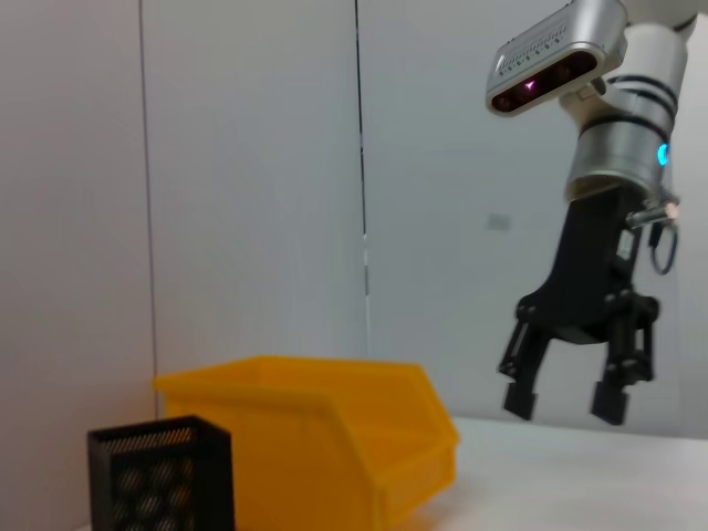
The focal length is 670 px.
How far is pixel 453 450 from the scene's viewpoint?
1.797 ft

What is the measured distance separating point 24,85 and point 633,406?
705 millimetres

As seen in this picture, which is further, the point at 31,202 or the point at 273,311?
the point at 273,311

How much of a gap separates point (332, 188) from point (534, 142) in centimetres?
26.6

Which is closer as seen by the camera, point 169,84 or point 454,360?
point 169,84

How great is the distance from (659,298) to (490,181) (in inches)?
9.74

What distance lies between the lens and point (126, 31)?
2.014ft

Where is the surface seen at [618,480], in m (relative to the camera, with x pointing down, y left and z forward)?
(0.195, -0.249, 0.622)

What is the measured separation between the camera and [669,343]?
0.777 m

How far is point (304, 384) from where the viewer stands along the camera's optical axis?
24.56 inches

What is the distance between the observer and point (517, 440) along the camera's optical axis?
2.515 feet

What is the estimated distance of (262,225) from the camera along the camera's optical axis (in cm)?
76.5

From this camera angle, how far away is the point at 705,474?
2.074ft

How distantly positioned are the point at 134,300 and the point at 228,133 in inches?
8.71

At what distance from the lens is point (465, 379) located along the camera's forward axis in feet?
2.916

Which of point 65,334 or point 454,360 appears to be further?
point 454,360

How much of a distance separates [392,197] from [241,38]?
0.308 meters

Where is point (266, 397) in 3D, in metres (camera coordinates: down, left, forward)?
(0.095, 0.059, 0.492)

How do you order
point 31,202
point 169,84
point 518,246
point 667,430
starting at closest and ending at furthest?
point 31,202
point 169,84
point 667,430
point 518,246

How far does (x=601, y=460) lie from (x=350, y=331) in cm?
36.0

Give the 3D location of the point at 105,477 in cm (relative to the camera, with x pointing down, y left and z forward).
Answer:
(11.6, 13.3, 37.7)

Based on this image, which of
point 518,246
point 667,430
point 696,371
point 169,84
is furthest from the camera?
point 696,371

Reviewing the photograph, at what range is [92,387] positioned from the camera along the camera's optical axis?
0.559 meters
